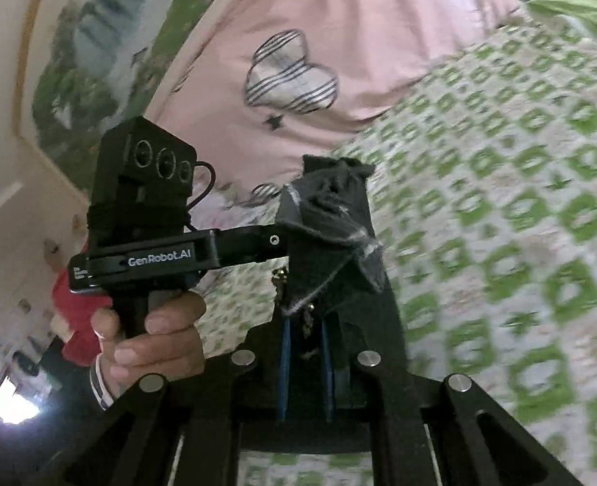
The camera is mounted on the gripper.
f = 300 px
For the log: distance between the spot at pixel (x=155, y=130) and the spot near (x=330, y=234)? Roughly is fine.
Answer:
6 in
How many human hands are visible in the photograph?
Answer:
One human hand is visible.
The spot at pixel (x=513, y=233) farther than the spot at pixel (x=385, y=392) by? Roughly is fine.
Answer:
5 in
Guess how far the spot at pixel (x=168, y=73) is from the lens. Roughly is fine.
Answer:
31 in
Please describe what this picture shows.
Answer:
A hand holds a black gripper device labelled GenRobot.AI beside dark fabric, above a green and white patterned surface with a pink cloth item and a framed picture behind it.
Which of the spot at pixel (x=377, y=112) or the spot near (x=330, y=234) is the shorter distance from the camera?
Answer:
the spot near (x=330, y=234)
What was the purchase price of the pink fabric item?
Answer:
The photograph cannot reveal its price.
